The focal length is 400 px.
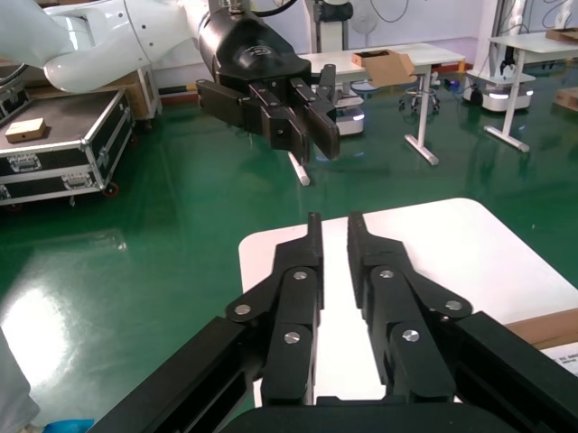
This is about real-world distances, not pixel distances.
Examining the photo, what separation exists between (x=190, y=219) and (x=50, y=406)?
3.995 ft

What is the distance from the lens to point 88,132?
2.550 meters

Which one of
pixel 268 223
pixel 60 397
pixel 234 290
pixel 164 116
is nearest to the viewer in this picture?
pixel 60 397

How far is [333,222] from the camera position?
93.2 centimetres

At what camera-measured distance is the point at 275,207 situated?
248.1 centimetres

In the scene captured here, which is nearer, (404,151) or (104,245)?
(104,245)

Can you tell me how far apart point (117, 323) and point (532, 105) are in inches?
156.67

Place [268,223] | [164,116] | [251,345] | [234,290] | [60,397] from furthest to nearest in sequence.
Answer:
[164,116] → [268,223] → [234,290] → [60,397] → [251,345]

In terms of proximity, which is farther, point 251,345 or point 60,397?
point 60,397

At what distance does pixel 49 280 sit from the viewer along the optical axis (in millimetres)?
2057

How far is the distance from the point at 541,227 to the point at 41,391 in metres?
2.447

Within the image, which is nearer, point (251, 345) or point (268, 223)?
point (251, 345)

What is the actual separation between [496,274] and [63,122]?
2878mm

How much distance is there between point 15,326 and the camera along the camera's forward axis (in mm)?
1808

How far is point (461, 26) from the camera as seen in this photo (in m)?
4.244

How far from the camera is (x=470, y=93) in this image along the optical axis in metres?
3.841

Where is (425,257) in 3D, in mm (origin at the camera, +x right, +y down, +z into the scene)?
(284, 85, 801)

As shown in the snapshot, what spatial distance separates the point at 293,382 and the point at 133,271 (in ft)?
7.052

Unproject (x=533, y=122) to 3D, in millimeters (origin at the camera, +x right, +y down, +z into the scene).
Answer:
(2157, -834, 3343)

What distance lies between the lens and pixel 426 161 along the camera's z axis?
2.868m

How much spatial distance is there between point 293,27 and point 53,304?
3.260 metres

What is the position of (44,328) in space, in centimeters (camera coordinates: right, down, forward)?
(-107.2, 49.5, 177.8)

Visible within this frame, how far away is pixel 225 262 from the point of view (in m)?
2.069
